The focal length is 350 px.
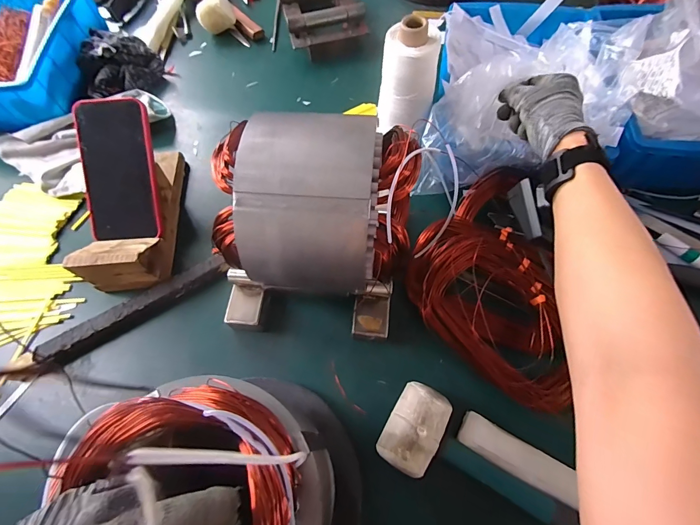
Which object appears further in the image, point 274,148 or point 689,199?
point 689,199

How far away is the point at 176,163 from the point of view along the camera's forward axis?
19.36 inches

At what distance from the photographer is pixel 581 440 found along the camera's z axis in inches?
8.39

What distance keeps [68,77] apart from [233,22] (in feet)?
0.948

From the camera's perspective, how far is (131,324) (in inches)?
15.68

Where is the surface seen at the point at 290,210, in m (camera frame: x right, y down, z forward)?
(-0.044, -0.039, 0.261)

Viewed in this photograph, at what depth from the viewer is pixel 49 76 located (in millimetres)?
523

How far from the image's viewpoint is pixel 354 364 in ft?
1.227

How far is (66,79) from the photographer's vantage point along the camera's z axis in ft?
1.834

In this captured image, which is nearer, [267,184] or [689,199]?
[267,184]

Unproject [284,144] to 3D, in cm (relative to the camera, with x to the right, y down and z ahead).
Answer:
(-4.9, -8.7, 26.0)

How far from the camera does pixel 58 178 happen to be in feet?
1.574

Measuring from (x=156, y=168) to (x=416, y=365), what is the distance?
1.259 feet

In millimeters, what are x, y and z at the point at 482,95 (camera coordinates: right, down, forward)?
(155, -196, 414)

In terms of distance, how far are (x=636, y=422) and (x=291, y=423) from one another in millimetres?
197

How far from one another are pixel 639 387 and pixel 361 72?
1.857 ft

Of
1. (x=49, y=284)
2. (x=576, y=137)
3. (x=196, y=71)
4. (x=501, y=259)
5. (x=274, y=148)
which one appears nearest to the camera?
(x=274, y=148)

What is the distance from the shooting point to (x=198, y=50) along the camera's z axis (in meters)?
0.640

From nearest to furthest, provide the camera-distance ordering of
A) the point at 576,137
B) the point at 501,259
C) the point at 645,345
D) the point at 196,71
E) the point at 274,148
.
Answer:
the point at 645,345, the point at 274,148, the point at 576,137, the point at 501,259, the point at 196,71

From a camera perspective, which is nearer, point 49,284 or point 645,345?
point 645,345

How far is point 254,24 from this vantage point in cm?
63.9

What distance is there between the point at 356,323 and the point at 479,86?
12.10 inches

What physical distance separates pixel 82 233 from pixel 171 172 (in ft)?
0.466
